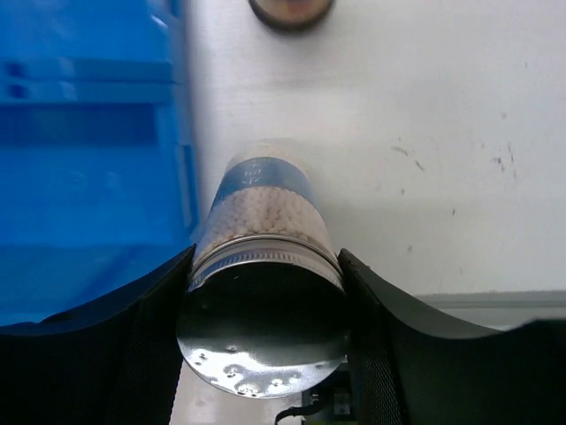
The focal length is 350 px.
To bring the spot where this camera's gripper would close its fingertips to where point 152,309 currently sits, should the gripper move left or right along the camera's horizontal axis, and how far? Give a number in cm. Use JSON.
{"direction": "left", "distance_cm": 3.0}

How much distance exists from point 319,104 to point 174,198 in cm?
13.9

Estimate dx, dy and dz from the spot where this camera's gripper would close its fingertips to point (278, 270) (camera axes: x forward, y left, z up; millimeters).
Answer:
(-49, -5, 1)

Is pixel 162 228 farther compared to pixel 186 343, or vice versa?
pixel 162 228

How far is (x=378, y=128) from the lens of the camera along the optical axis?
0.954 feet

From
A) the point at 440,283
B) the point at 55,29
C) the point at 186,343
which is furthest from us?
the point at 440,283

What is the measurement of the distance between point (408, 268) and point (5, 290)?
1.092ft

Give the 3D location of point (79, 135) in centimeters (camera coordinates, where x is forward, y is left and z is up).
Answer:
(29.7, 17.7, 7.2)

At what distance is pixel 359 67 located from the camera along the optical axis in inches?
10.90

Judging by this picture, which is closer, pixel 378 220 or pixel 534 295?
pixel 378 220

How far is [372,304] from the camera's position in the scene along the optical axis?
9.1cm

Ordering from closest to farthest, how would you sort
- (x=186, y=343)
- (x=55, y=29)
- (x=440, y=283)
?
(x=186, y=343) < (x=55, y=29) < (x=440, y=283)

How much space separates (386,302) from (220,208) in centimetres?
8.4

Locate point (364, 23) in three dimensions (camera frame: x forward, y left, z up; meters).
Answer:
(0.267, -0.063, 0.151)

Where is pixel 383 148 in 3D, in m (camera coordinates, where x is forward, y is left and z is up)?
(0.296, -0.086, 0.059)

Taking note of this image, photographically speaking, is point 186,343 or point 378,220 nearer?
point 186,343

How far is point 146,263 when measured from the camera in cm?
29.1

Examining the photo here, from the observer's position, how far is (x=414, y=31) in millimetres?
268

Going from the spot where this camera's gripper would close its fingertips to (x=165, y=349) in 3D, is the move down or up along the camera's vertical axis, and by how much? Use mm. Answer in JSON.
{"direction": "down", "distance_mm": 24}

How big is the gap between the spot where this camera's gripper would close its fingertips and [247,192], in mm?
29

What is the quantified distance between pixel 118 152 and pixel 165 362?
0.245 meters

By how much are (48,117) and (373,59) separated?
276mm

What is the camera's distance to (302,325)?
10.8cm

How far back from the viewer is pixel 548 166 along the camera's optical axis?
29.6 cm

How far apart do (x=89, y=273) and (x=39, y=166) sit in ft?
0.372

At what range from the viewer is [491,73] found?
0.275m

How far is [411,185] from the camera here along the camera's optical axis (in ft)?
1.000
